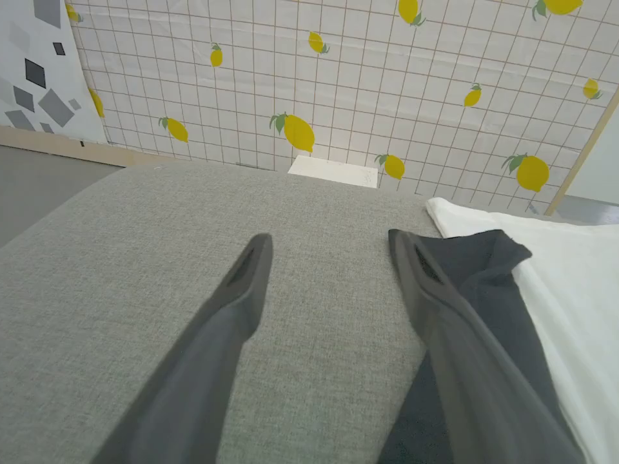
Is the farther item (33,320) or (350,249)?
(350,249)

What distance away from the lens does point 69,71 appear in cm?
83.1

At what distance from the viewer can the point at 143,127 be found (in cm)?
90.1

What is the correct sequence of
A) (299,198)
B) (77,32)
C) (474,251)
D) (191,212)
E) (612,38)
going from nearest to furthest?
(474,251)
(191,212)
(299,198)
(612,38)
(77,32)

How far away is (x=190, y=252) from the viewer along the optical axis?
240 mm

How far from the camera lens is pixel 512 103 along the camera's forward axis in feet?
2.192

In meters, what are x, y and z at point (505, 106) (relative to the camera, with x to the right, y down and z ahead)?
(0.437, -0.281, 0.676)

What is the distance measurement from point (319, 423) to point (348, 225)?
0.536ft

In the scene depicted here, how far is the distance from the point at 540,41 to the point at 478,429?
0.798m

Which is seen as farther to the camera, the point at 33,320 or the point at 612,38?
the point at 612,38

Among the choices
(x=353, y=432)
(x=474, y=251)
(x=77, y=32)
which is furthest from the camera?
(x=77, y=32)

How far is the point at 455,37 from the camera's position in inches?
24.34

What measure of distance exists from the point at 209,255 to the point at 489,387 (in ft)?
0.669

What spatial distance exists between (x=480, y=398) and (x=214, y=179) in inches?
12.30

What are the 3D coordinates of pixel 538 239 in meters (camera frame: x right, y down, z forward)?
(0.205, 0.007, 0.274)

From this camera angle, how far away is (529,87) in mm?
643

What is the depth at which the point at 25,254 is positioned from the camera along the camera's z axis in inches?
9.10

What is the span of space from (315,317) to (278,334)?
25mm

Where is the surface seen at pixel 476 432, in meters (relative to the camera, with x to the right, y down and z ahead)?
(0.036, 0.044, 0.068)

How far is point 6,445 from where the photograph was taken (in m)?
0.135

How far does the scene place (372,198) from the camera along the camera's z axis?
1.063 feet

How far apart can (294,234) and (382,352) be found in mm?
120
